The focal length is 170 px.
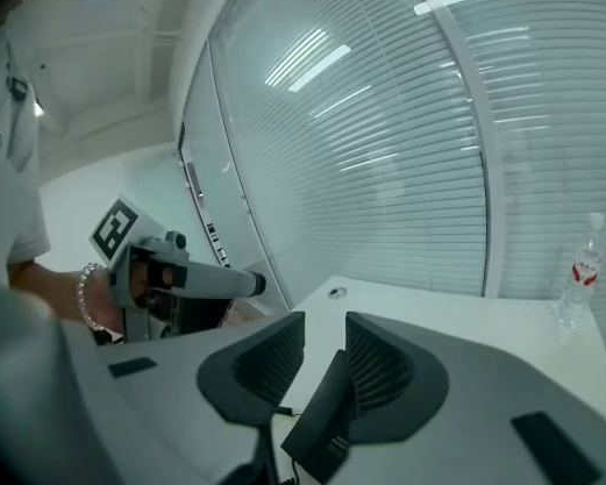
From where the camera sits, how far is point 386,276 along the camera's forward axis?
0.548 metres

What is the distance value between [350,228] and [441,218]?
292 millimetres

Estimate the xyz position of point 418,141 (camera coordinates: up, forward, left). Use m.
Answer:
(0.242, 0.323, -0.269)

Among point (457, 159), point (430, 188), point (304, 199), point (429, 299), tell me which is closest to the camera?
point (457, 159)

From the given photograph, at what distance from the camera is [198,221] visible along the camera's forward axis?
97.37 inches

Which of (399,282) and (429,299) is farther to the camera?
(399,282)

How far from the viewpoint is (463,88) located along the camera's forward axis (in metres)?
0.193

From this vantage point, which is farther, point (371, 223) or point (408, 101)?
point (371, 223)

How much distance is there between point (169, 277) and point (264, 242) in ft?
3.183

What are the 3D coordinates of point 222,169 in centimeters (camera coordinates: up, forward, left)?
(49.7, 113.6, 57.0)

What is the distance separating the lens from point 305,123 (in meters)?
0.532

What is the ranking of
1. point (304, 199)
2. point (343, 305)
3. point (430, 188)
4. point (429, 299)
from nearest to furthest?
1. point (430, 188)
2. point (429, 299)
3. point (343, 305)
4. point (304, 199)

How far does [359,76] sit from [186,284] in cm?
57.0

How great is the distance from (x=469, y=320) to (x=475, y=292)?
0.404ft

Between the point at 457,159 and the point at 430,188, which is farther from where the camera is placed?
the point at 430,188

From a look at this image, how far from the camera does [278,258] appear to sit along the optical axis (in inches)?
41.14

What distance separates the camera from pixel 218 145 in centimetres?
107.4

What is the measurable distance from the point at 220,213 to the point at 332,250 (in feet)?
3.977

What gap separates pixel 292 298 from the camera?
3.706 ft

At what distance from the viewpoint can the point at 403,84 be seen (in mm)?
279

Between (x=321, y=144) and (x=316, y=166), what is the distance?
3.08 inches

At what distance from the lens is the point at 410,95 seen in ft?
0.930

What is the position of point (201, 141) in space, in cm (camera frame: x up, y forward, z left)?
(84.4, 130.4, 89.8)
